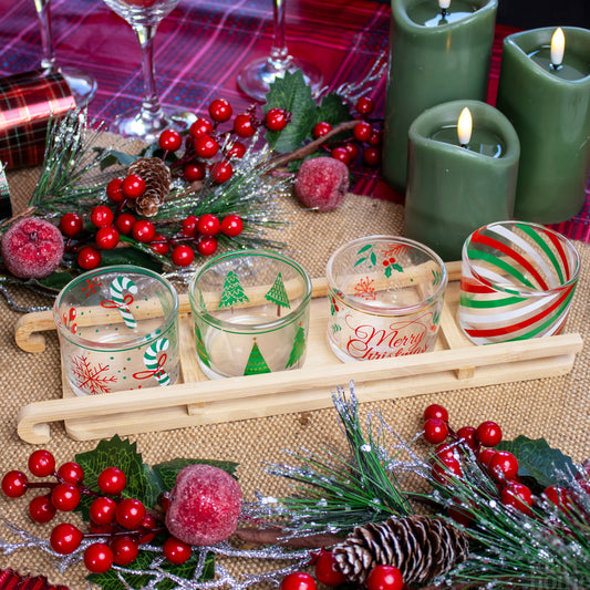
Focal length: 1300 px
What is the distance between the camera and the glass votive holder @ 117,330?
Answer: The estimated depth of the glass votive holder @ 117,330 from the camera is 30 inches.
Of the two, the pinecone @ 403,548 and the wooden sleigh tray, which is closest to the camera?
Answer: Comparing the pinecone @ 403,548 and the wooden sleigh tray, the smaller distance from the camera belongs to the pinecone.
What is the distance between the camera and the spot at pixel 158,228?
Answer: From the lens, the spot at pixel 158,228 is about 32 inches away.
